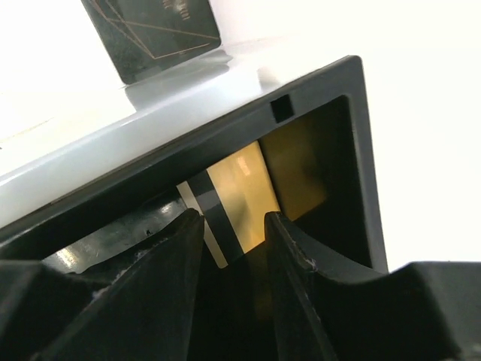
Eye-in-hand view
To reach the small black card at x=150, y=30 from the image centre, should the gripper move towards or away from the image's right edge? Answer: away from
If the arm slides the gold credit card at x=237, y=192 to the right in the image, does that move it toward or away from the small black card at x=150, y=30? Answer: away from
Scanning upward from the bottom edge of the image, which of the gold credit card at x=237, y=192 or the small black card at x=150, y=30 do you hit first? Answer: the gold credit card
